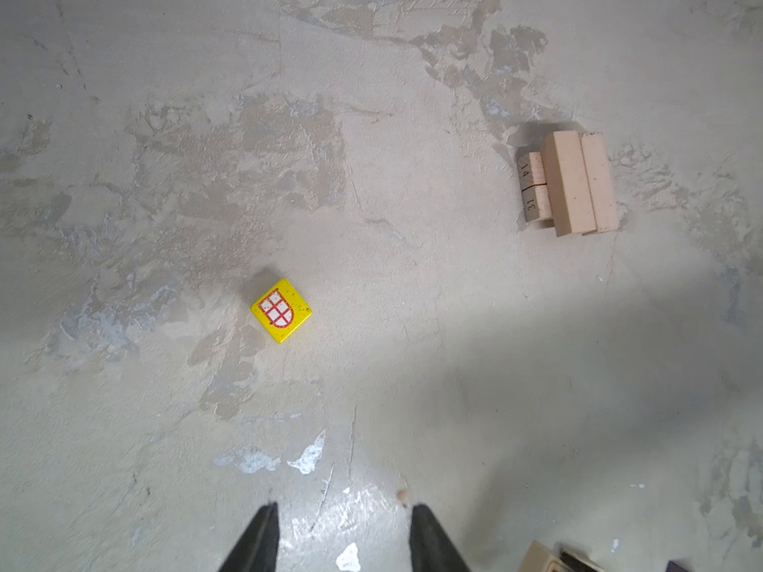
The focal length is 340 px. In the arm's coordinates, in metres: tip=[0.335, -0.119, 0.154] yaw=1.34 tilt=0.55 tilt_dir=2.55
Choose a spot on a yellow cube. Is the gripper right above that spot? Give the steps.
Yellow cube: pixel (281, 310)
Spot straight below the gripper: (297, 384)
Gap right in the image ≈ -0.011 m
Gap up in the image ≈ 0.047 m
Image right, in the arm's axes = (cos(yaw), sin(yaw)) = (cos(1.34), sin(1.34)) = (0.229, 0.973)
Image up, in the arm's axes = (-sin(yaw), cos(yaw)) = (-0.973, 0.229)
Move = gap right × image right + gap up × image up = -0.011 × (0.229, 0.973) + 0.047 × (-0.973, 0.229) = (-0.048, 0.000) m
New position = tip + move = (0.335, -0.119) + (-0.048, 0.000) = (0.287, -0.119) m
Distance to move = √((-0.048)² + 0.000²) = 0.048 m
Lined up (within 0.02 m)? 0.048 ≥ 0.02, so no
